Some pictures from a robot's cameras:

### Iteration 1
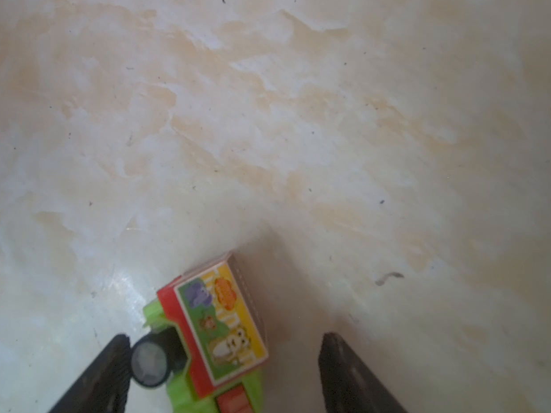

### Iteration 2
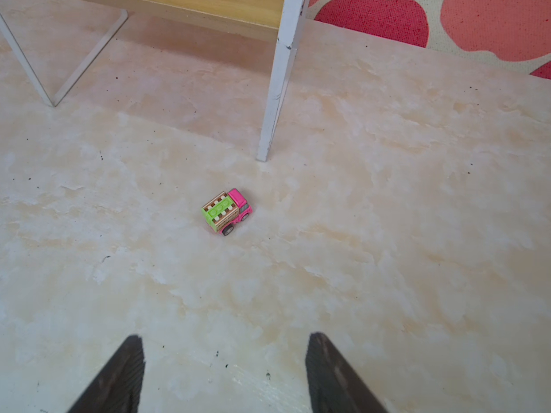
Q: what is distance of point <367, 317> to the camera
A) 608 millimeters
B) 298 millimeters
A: B
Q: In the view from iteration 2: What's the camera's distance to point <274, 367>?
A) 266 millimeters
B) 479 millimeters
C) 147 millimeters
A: A
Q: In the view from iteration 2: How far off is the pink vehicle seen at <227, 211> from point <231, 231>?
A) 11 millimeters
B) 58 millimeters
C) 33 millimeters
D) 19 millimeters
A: C
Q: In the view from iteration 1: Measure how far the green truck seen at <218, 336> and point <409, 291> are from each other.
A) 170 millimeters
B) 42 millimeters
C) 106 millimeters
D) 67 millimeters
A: D
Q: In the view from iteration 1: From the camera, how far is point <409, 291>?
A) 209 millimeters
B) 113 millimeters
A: B
